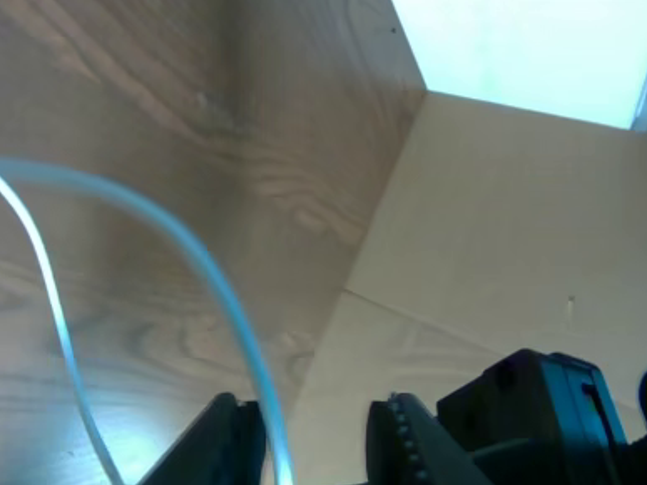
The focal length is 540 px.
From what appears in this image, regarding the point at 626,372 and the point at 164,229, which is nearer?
the point at 164,229

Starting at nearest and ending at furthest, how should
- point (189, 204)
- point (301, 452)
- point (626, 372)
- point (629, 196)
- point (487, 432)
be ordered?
point (487, 432) → point (189, 204) → point (626, 372) → point (629, 196) → point (301, 452)

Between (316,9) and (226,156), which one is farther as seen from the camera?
(316,9)

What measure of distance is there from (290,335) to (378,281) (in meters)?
0.171

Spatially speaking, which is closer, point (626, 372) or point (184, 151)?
point (184, 151)

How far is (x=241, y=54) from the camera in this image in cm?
55.0

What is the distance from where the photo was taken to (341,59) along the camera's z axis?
28.31 inches

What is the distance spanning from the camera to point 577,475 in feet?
0.394

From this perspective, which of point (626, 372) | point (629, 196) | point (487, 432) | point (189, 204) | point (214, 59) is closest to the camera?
point (487, 432)

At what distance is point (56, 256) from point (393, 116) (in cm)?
63.6

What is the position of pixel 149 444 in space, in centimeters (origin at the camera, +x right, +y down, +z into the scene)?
(-20.5, 23.7, 64.1)

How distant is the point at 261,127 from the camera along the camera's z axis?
24.42 inches

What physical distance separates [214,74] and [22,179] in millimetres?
212

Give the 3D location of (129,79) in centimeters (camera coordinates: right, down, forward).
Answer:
(-16.0, -13.5, 44.4)

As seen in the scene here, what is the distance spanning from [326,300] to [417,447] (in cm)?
87.3

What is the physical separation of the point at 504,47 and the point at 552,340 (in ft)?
1.388

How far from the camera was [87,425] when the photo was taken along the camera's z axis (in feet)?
1.680

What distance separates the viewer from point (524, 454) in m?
0.130

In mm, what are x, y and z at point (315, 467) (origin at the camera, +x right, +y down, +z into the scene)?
(-13, 352, 855)

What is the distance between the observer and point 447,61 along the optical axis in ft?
2.888

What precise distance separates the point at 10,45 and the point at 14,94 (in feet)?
0.105

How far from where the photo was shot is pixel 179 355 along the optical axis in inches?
24.95

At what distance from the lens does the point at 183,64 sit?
0.486 m
